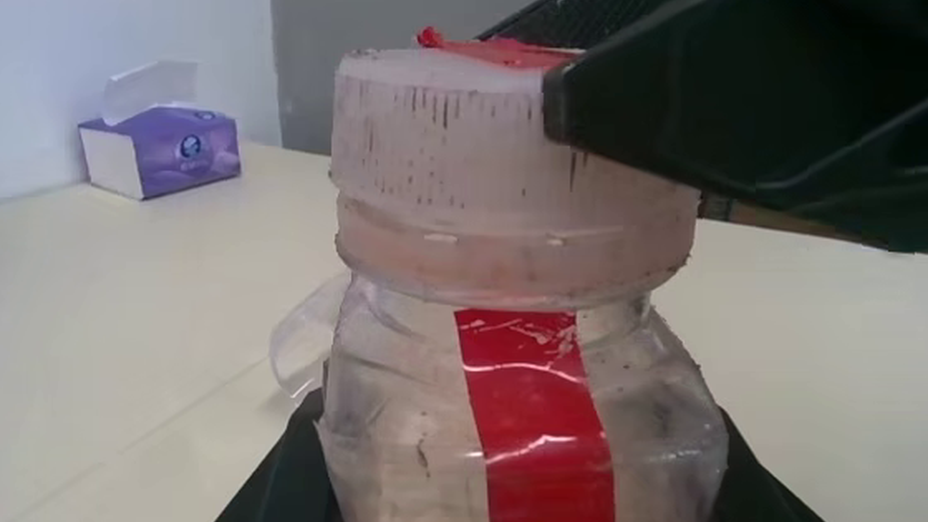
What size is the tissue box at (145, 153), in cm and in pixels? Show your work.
Physical size ≈ 14.3 cm
Endpoints: (88, 166), (236, 134)
Size in pixels = √((236 − 88)² + (166 − 134)²) = 151 px
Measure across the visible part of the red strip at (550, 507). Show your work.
Physical size ≈ 1.1 cm
Endpoints: (491, 514), (613, 501)
Size in pixels = √((613 − 491)² + (514 − 501)²) = 123 px
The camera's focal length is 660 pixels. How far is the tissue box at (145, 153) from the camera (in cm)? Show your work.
Depth = focal length × physical size ÷ size in pixels = 660 × 14.3 ÷ 151 = 62.5 cm
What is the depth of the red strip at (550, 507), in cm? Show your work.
Depth = focal length × physical size ÷ size in pixels = 660 × 1.1 ÷ 123 = 5.9 cm
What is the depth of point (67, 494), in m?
0.27
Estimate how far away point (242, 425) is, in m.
0.31
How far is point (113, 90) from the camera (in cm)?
58.3
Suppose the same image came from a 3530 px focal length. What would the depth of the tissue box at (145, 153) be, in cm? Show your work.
Depth = focal length × physical size ÷ size in pixels = 3530 × 14.3 ÷ 151 = 334.3 cm
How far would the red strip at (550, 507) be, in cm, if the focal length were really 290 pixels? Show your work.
Depth = focal length × physical size ÷ size in pixels = 290 × 1.1 ÷ 123 = 2.6 cm
